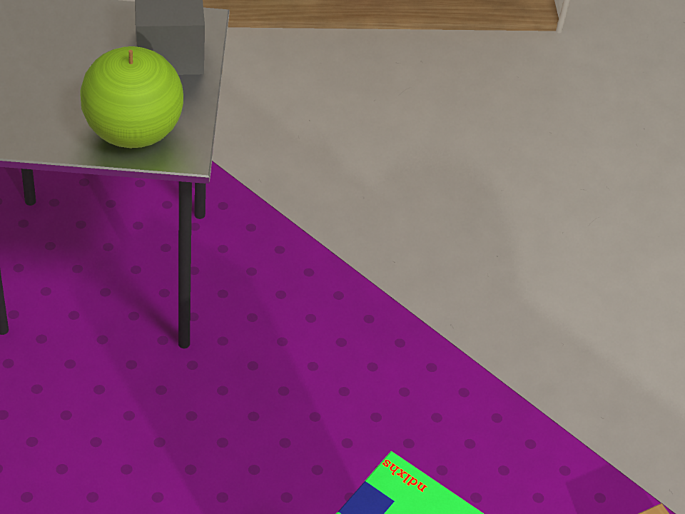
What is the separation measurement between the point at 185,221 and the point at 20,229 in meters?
0.229

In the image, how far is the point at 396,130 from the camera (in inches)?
89.51

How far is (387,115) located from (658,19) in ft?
1.672

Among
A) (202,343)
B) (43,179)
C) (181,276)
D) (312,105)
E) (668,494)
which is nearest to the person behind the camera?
(181,276)

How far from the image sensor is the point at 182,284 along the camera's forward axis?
3.632 ft

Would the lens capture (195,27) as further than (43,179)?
No

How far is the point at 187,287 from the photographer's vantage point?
1110 millimetres

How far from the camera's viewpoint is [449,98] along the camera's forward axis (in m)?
2.325

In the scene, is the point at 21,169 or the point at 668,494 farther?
the point at 668,494

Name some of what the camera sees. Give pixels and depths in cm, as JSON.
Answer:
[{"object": "block", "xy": [173, 32], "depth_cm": 102.5}]

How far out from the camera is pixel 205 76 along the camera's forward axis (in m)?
1.056

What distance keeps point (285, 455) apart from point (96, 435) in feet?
0.449

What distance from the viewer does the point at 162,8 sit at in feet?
3.379

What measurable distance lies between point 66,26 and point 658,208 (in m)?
1.316

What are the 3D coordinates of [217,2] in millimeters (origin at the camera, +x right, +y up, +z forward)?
(-195, 395, 2398)

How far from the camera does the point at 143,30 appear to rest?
3.347 ft

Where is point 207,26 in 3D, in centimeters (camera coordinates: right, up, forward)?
(-9.5, 16.3, 108.9)

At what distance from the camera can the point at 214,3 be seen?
94.36 inches
